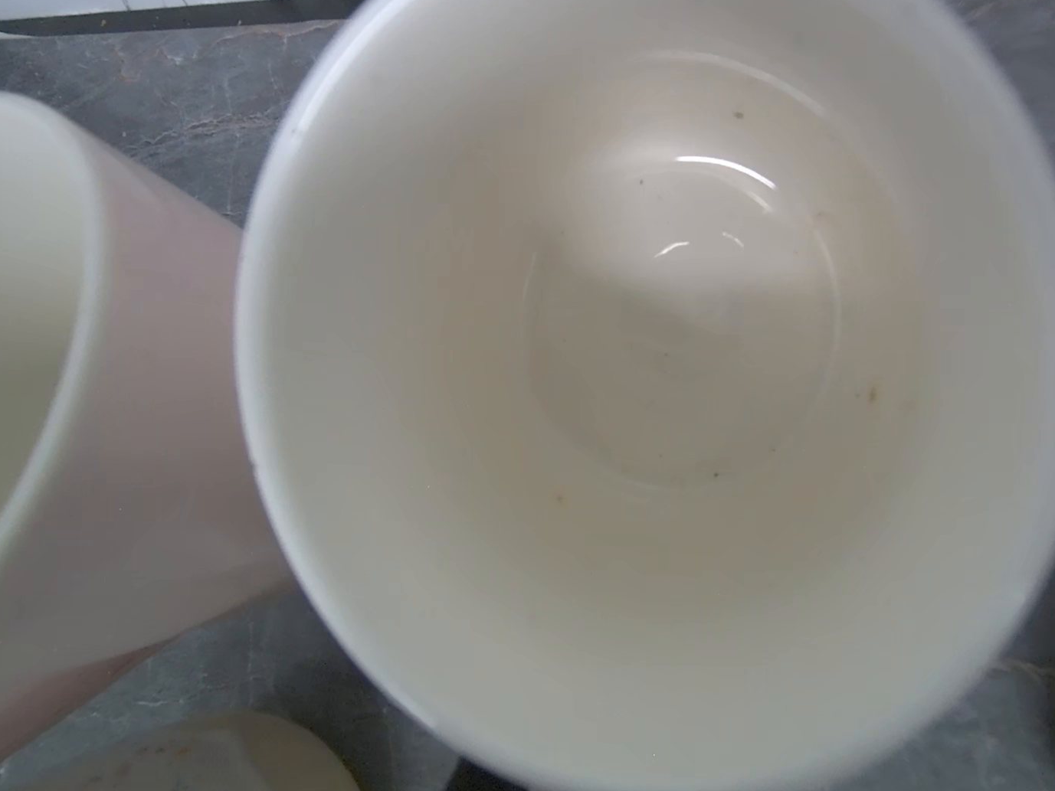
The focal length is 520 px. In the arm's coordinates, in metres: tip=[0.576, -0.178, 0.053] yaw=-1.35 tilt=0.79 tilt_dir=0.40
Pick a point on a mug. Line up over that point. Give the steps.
Mug: at (63, 530)
Where the gripper would land: (618, 612)
Error right in the image ≈ -0.053 m
Error up in the image ≈ 0.021 m
Image right, in the arm's axes = (cos(yaw), sin(yaw)) = (cos(-1.35), sin(-1.35)) = (0.219, -0.976)
Image up, in the arm's axes = (-sin(yaw), cos(yaw)) = (0.976, 0.219)
Move = error right × image right + error up × image up = -0.053 × (0.219, -0.976) + 0.021 × (0.976, 0.219) = (0.009, 0.056) m
Goal = tip + move = (0.576, -0.178) + (0.009, 0.056) = (0.585, -0.122) m
Distance to move = √(0.009² + 0.056²) = 0.057 m
Lined up before the move (within 0.02 m)? 0.057 ≥ 0.02, so no
